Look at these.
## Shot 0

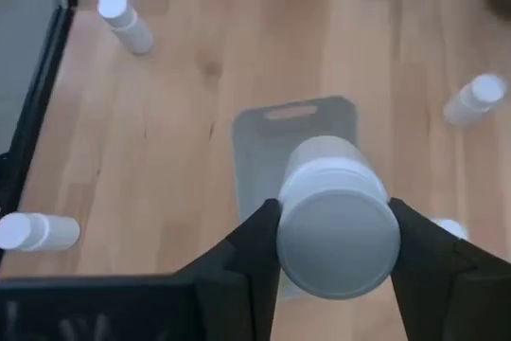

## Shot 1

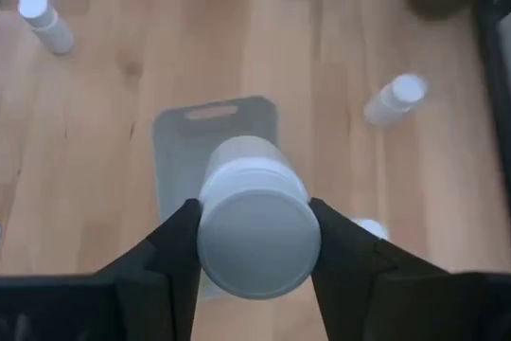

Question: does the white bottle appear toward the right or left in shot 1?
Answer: right

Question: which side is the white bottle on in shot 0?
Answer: right

